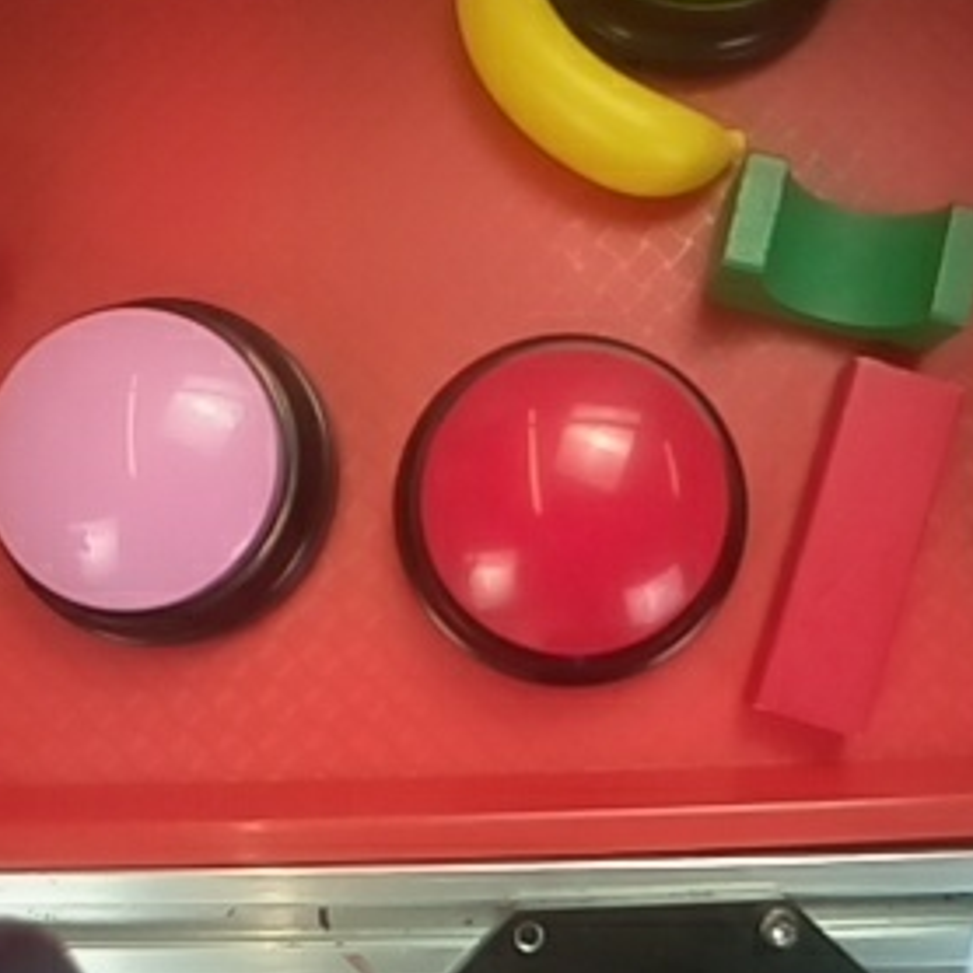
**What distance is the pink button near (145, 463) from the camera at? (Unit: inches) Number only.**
10.1

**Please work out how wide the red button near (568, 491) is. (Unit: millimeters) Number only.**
82

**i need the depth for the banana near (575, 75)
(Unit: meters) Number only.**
0.279

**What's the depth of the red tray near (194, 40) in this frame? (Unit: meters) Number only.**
0.298

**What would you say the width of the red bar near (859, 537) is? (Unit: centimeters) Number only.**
2.9

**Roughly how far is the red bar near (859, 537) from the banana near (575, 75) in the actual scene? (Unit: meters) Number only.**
0.133

